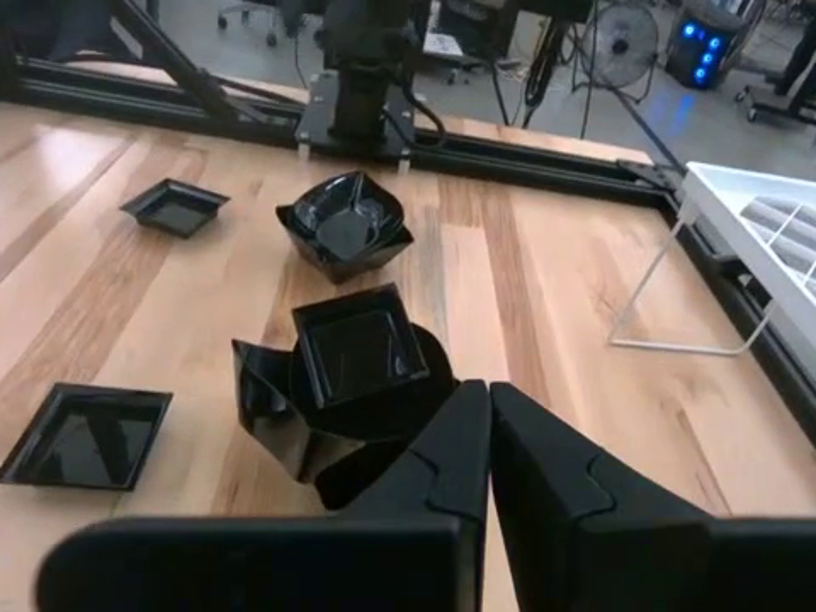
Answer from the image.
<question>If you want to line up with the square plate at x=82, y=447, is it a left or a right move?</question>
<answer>left</answer>
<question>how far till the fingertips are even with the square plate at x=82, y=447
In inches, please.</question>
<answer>5.7 in</answer>
